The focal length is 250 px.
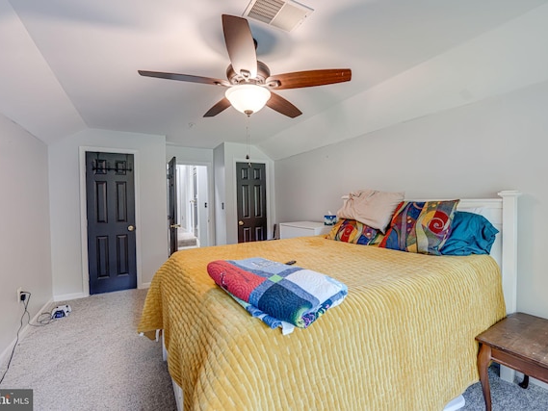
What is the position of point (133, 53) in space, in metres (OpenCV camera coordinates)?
(-1.00, -1.08, 1.77)

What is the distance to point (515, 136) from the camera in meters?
1.83

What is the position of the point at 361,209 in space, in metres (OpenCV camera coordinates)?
(0.87, 0.04, 2.46)

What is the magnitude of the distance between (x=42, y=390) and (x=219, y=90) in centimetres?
267

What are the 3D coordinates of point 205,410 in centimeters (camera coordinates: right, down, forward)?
(-18, 55, 66)

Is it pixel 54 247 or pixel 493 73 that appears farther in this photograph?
pixel 54 247

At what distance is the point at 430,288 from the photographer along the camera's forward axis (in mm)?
1270

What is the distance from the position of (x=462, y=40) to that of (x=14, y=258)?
4.06m

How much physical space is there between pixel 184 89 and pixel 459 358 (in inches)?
113

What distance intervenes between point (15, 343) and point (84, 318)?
0.57 meters

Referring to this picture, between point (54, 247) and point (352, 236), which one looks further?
point (54, 247)

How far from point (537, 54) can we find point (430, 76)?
0.62m

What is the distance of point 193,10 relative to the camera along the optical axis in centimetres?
138

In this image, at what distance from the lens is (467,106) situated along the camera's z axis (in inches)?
82.4

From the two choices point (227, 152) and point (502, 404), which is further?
point (227, 152)

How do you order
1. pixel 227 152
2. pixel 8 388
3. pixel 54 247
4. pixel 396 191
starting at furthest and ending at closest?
pixel 227 152 → pixel 54 247 → pixel 396 191 → pixel 8 388

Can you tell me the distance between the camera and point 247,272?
1099 mm

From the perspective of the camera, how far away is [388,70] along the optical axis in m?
2.10

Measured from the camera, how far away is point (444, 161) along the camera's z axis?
2.28m

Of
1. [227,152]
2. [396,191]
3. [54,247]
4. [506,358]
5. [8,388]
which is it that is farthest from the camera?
[227,152]

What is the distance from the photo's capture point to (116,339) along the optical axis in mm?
2287

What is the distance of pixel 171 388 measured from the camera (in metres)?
1.68

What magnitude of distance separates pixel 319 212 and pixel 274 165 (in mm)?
1527
